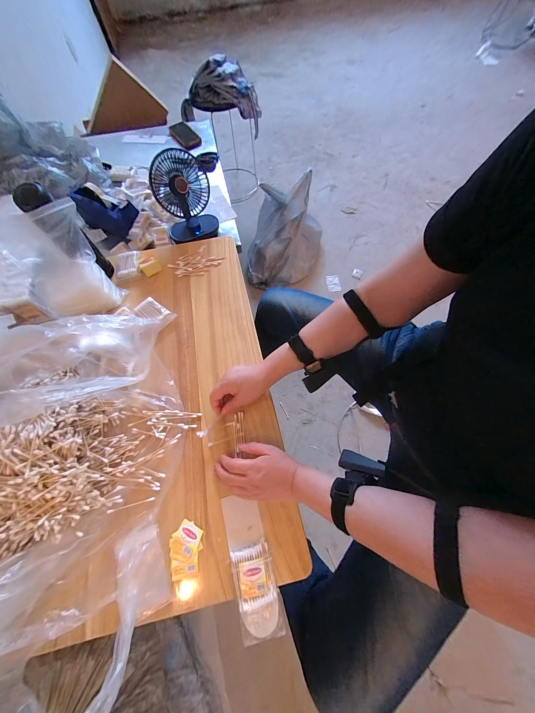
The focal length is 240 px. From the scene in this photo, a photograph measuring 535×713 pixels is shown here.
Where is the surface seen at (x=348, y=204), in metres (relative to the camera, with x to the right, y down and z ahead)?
(0.499, -0.931, 1.442)

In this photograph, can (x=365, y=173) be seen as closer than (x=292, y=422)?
No

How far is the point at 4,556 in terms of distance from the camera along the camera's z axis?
0.349 m

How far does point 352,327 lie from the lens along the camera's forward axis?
400 mm

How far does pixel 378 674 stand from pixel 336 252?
1407 millimetres

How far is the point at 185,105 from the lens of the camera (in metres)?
1.180

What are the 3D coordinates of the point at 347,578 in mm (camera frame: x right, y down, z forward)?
(144, 398, 428)

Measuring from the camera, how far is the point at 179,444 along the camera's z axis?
0.449 m

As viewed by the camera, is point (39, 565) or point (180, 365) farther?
point (180, 365)

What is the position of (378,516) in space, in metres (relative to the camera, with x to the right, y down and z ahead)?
(0.133, 0.192, 0.286)

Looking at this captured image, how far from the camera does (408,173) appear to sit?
5.018ft

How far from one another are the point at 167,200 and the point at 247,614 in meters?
0.912

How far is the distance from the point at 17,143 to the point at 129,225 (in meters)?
0.450

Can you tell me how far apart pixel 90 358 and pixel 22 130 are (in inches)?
35.24

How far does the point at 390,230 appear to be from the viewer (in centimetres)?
132.7

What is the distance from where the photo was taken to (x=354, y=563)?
0.446 meters

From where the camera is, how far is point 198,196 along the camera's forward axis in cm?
69.9

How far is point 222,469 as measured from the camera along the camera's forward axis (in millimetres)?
405

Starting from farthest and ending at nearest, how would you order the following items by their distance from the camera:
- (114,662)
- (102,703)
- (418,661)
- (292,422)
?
(292,422) > (418,661) > (114,662) > (102,703)

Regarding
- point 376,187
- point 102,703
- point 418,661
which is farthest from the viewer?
point 376,187

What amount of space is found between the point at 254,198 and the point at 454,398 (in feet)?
5.171

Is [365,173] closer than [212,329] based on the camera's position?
No

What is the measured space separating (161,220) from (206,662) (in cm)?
129.6
